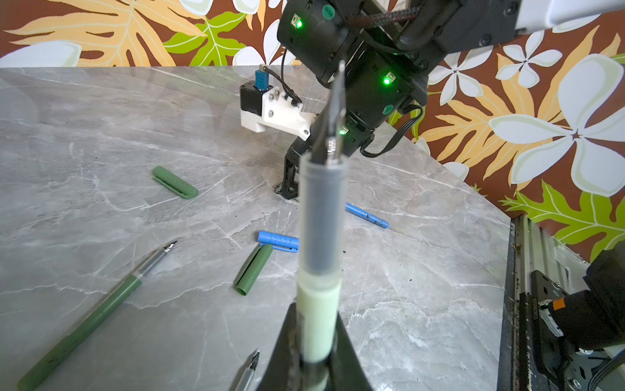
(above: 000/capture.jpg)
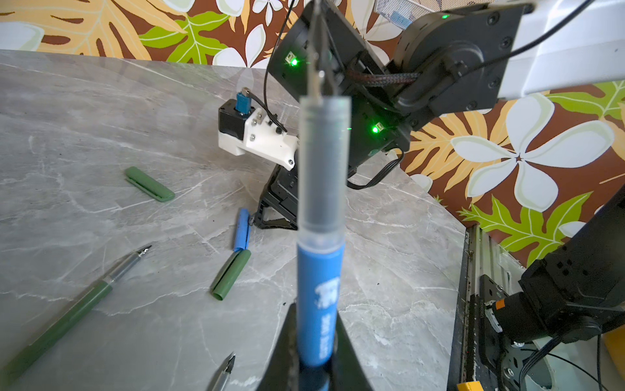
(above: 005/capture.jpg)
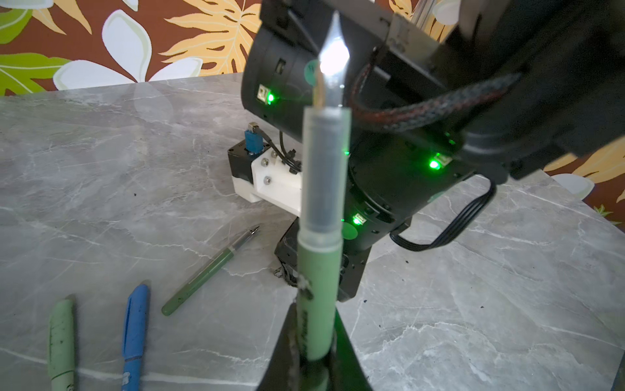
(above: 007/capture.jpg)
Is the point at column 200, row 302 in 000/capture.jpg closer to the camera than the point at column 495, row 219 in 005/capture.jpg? Yes
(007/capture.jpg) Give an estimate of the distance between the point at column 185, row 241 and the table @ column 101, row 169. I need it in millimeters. 158 millimeters
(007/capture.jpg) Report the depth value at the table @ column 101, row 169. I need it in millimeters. 292 millimeters
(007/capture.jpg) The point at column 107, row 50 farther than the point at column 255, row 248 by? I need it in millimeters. 89 millimeters
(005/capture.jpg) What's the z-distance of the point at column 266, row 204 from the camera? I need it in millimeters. 249 millimeters
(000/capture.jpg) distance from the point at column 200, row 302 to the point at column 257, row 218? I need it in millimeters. 110 millimeters
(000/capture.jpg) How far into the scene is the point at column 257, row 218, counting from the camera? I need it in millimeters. 289 millimeters
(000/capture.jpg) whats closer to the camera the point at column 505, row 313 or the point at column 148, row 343 The point at column 148, row 343
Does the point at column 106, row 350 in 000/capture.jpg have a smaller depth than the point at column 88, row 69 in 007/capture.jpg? Yes
